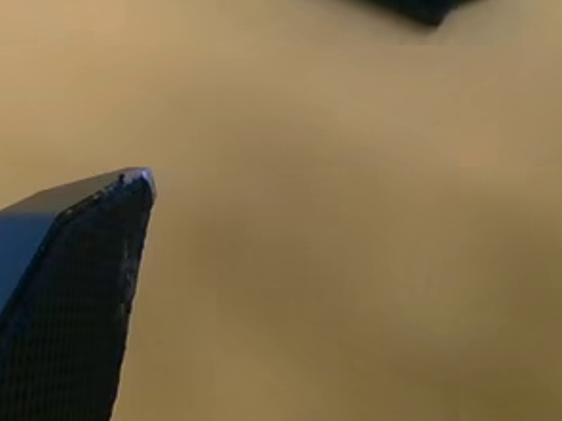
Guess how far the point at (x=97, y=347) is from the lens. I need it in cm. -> ~8.5 centimetres
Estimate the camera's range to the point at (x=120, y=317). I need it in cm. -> ~9.2 centimetres
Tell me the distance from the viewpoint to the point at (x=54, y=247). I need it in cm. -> ~7.3 centimetres
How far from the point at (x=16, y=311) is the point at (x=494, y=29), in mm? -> ~169 millimetres
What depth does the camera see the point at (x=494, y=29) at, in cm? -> ~20.1 centimetres
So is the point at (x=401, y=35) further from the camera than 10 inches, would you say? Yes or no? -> no
